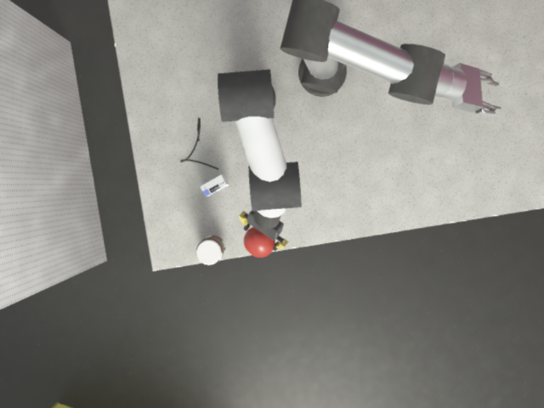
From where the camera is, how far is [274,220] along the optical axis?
1753 millimetres

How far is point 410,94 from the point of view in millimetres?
1668

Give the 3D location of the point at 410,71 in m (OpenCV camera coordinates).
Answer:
(0.291, -0.279, 1.669)

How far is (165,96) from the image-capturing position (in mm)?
2171

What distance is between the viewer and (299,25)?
1.59 m

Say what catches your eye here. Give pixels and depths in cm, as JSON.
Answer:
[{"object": "jar", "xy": [211, 250], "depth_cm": 202.7}]

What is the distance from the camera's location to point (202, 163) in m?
2.17

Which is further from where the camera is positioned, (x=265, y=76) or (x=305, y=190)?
(x=305, y=190)

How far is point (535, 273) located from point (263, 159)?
1882 mm

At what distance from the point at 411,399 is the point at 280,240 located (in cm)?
157.6

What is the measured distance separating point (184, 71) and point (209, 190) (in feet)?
1.14

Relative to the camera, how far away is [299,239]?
2.18m

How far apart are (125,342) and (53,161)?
0.89 m

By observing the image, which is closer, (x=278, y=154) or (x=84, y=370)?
(x=278, y=154)

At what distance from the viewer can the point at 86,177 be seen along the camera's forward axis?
3.01 meters

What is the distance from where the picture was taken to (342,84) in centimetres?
213.5

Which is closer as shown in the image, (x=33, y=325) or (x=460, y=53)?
(x=460, y=53)

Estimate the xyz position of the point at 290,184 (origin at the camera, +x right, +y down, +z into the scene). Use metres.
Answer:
(0.038, -0.041, 1.631)
